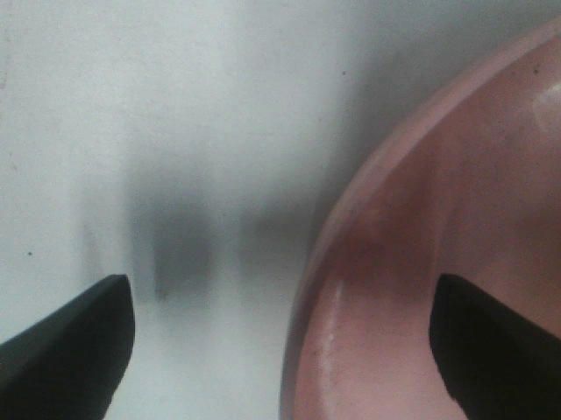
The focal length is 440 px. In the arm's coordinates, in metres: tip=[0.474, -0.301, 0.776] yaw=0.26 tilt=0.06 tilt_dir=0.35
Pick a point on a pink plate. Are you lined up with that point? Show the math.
Pink plate: at (351, 228)
Going straight down, the gripper lands at: (277, 278)
Error right in the picture ≈ 0.021 m
Error up in the picture ≈ 0.019 m
Picture right, in the arm's axes = (cos(yaw), sin(yaw)) = (cos(0.26), sin(0.26)) = (0.966, 0.257)
Picture up, in the arm's axes = (-sin(yaw), cos(yaw)) = (-0.257, 0.966)
Move = error right · picture right + error up · picture up = 0.021 · (0.966, 0.257) + 0.019 · (-0.257, 0.966) = (0.015, 0.024) m
Goal = tip + move = (0.474, -0.301) + (0.015, 0.024) = (0.489, -0.277) m
Distance to move = √(0.015² + 0.024²) = 0.028 m
Lined up (within 0.02 m)? 0.028 ≥ 0.02, so no
